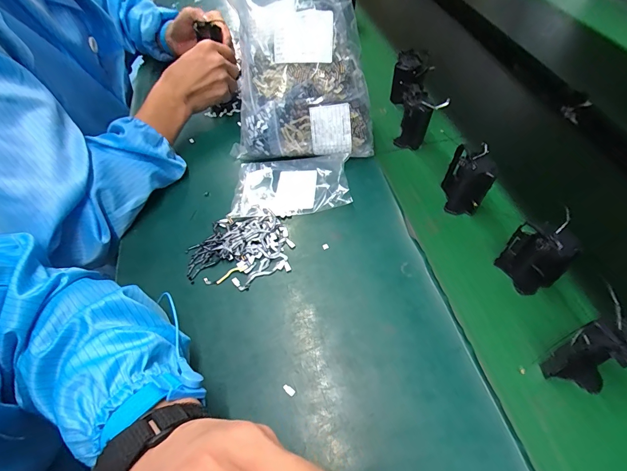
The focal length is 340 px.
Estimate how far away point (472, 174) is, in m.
0.37
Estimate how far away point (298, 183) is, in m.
0.42
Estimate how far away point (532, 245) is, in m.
0.31
